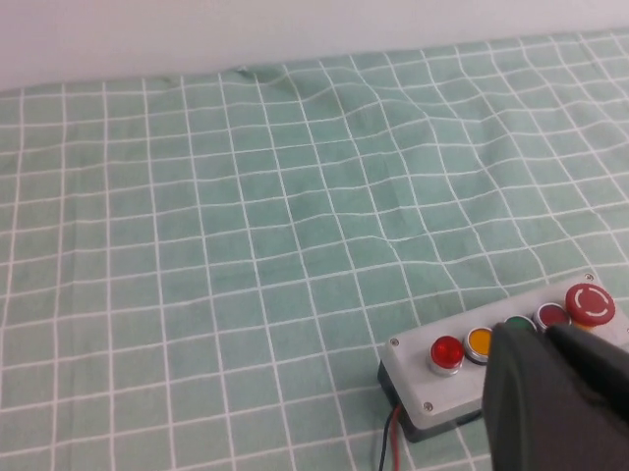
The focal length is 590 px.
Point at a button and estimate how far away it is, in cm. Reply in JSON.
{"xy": [591, 306], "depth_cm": 48.1}
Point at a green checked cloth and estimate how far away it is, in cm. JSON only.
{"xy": [219, 239], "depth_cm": 62.0}
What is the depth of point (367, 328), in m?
0.56
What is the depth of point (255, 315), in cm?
56.8
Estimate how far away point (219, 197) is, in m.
0.65
